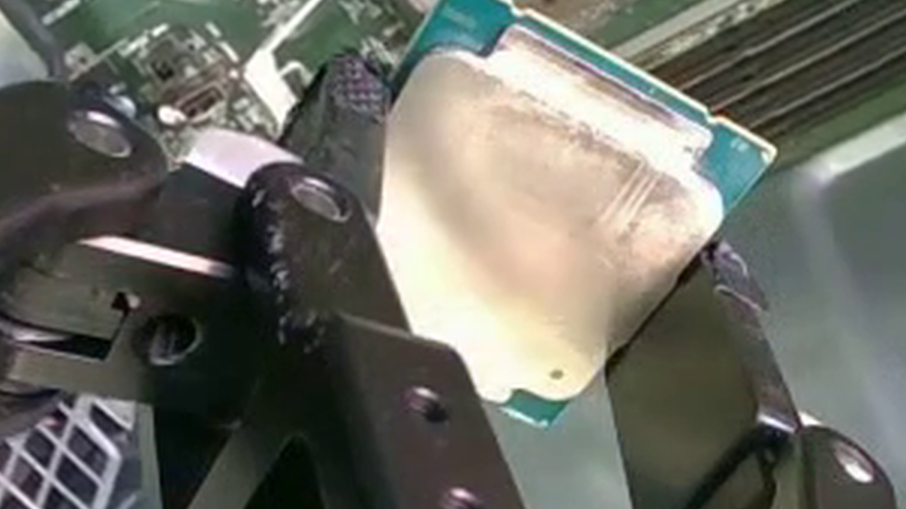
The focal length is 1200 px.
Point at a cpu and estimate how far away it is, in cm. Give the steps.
Position in the image: (546, 188)
Opposite edges: (386, 134), (664, 291)
Apparent span = √((664 - 386)² + (291 - 134)²) = 319 px
True span ≈ 4.0 cm
Distance = focal length · true span / apparent span = 1200 · 4.0 / 319 = 15.0 cm
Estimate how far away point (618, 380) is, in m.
0.15
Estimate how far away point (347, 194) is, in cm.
11.7
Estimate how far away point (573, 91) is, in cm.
13.5
